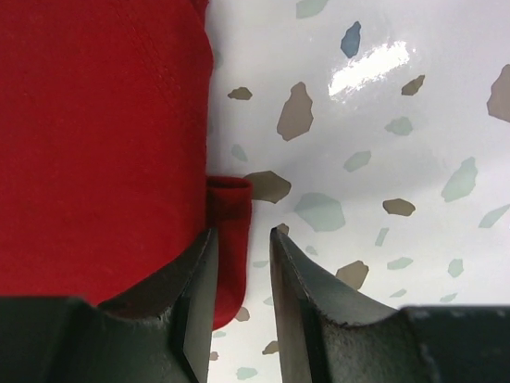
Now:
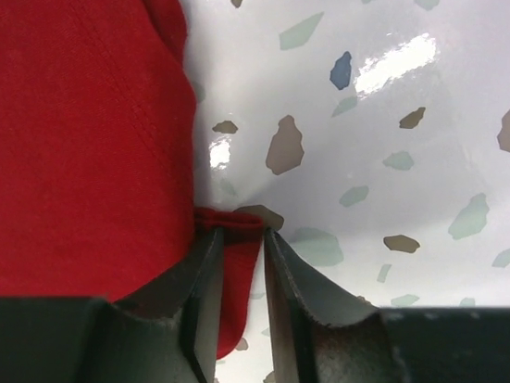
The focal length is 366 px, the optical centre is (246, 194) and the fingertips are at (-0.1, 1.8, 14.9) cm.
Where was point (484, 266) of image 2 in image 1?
[471, 227]
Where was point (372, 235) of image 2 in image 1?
[372, 199]
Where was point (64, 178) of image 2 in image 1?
[77, 145]
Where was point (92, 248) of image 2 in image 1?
[99, 218]
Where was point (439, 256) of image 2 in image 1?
[432, 219]
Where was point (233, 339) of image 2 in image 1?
[234, 307]
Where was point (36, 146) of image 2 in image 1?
[50, 112]
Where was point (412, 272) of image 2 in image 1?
[407, 235]
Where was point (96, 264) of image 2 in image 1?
[103, 235]
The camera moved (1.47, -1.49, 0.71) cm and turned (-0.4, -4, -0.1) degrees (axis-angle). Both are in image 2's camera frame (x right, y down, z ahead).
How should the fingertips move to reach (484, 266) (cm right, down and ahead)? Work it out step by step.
In image 1: (471, 227)
Lens distortion: small
Corrected for the turn = (471, 227) rotated by (0.4, 4, 0.1) degrees = (508, 226)
Parallax in y = 226 − 266 = -40 px
Pixels from centre = 226 − 194 = 32 px
Depth = (focal length × move down − pixels from centre × move ahead) ÷ parallax = (366 × (-1.49) − 32 × 0.71) ÷ (-40) = (-545.34 − 22.72) ÷ (-40) = -568.06 ÷ (-40) = 14.2 cm
Right of the camera ≈ 9.4 cm
Down from the camera ≈ 2.9 cm
From the fingertips = (right, down, depth) − fingertips = (9.4, 2.9, 14.2) − (-0.1, 1.8, 14.9) = (9.5, 1.1, -0.7) cm
Between the fingers? no
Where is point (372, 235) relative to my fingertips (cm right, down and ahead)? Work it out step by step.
In image 1: (372, 199)
Lens distortion: small
Corrected for the turn = (372, 199) rotated by (0.4, 4, 0.1) degrees = (401, 197)
Parallax in y = 197 − 235 = -38 px
Pixels from centre = 197 − 194 = 3 px
Depth = (focal length × move down − pixels from centre × move ahead) ÷ parallax = (366 × (-1.49) − 3 × 0.71) ÷ (-38) = (-545.34 − 2.13) ÷ (-38) = -547.47 ÷ (-38) = 14.4 cm
Right of the camera = (x − centre x) × depth ÷ focal length = (372 − 246) × 14.4 ÷ 366 = 5.0 cm
Down from the camera = (y − centre y) × depth ÷ focal length = (235 − 194) × 14.4 ÷ 366 = 1.6 cm
From the fingertips = (right, down, depth) − fingertips = (5.0, 1.6, 14.4) − (-0.1, 1.8, 14.9) = (5.1, -0.2, -0.5) cm
Between the fingers? no
